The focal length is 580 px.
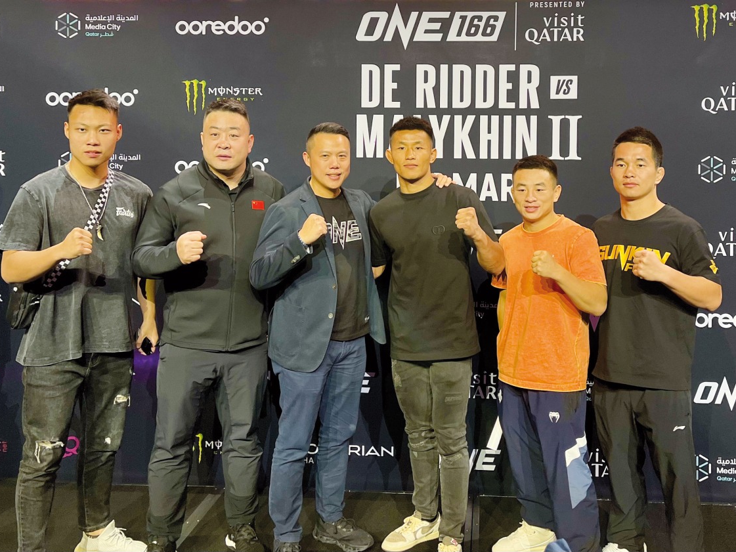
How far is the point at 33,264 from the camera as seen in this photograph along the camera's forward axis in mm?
2342

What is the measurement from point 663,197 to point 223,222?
227cm

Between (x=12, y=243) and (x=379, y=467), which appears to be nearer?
(x=12, y=243)

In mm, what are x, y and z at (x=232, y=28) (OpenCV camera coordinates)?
(-747, -1368, 3199)

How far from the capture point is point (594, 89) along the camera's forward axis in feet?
10.0

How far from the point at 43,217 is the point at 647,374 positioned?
2.62 meters

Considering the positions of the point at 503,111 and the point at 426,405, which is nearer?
the point at 426,405

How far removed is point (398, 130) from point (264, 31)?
3.88 ft

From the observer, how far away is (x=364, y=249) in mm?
2598

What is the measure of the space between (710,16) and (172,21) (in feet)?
9.44

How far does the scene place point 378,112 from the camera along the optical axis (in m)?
3.16

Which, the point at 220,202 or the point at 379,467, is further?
the point at 379,467

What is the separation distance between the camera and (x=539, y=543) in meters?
2.58

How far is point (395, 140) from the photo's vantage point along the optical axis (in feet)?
8.36

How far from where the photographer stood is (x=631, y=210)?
251cm

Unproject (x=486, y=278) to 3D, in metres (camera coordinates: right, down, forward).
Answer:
(0.65, 0.01, 3.16)

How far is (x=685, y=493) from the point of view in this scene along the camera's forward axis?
2358 millimetres

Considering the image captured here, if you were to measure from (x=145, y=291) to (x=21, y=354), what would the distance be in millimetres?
588

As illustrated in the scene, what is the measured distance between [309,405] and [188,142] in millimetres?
1693

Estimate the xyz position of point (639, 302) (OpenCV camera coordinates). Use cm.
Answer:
(117, 11, 246)

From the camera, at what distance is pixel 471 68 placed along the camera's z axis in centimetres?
311
